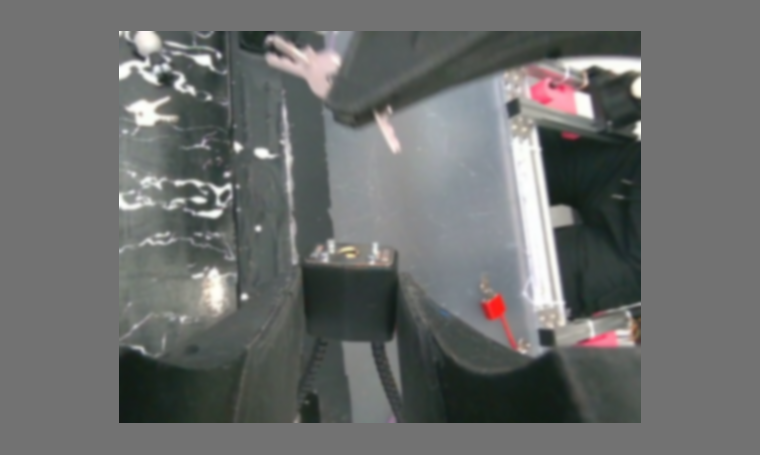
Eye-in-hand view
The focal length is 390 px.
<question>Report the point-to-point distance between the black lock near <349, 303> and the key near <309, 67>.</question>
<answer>The real-world distance between the black lock near <349, 303> and the key near <309, 67> is approximately 88 mm.</answer>
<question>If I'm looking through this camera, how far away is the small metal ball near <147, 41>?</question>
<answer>Relative to the camera, the small metal ball near <147, 41> sits at a depth of 391 mm.</answer>
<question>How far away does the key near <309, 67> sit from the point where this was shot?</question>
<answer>Seen from the camera, the key near <309, 67> lies at a depth of 145 mm.</answer>
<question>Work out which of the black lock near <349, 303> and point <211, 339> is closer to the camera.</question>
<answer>Looking at the black lock near <349, 303> and point <211, 339>, what sits nearer the lens is point <211, 339>.</answer>
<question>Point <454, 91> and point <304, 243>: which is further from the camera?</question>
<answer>Out of point <454, 91> and point <304, 243>, the one further from the camera is point <454, 91>.</answer>
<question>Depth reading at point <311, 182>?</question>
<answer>Relative to the camera, point <311, 182> sits at a depth of 485 mm.</answer>
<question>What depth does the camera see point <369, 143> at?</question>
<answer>Point <369, 143> is at a depth of 549 mm.</answer>
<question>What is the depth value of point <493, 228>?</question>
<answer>Point <493, 228> is at a depth of 668 mm.</answer>
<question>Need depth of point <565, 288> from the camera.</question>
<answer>Point <565, 288> sits 900 mm from the camera.</answer>
